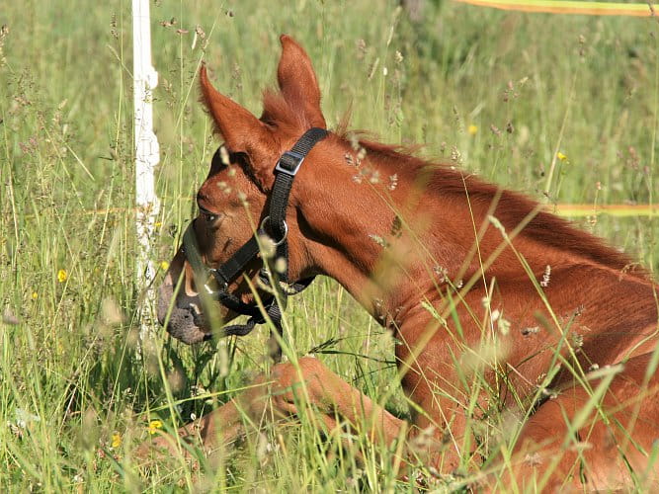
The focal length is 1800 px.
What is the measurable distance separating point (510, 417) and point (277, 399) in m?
1.12

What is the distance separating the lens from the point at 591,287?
5.52 metres

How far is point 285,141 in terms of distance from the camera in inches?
231

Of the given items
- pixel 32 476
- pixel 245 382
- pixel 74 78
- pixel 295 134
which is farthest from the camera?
pixel 74 78

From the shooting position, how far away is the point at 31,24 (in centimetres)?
922

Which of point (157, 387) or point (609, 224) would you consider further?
point (609, 224)

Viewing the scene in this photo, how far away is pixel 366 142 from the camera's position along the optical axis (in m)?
6.13

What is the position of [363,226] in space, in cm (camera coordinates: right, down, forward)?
(11, -7, 582)

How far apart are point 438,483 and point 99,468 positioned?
151 centimetres

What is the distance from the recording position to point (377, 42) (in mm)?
15299

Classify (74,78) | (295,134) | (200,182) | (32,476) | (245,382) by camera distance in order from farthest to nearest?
(74,78) > (200,182) > (245,382) > (295,134) > (32,476)

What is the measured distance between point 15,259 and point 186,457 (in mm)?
1095

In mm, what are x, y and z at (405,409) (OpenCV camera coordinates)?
(284, 607, 6708)

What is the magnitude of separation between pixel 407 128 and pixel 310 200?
677 centimetres

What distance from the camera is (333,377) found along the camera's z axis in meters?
5.73

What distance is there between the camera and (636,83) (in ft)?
43.0

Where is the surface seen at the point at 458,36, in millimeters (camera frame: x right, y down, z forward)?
(1158, -1887, 16083)

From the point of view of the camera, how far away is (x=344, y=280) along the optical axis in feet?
19.8

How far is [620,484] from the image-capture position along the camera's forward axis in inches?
172

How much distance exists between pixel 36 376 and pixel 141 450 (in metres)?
0.61

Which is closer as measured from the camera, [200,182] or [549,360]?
[549,360]

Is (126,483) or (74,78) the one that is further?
(74,78)

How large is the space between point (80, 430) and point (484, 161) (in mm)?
7255
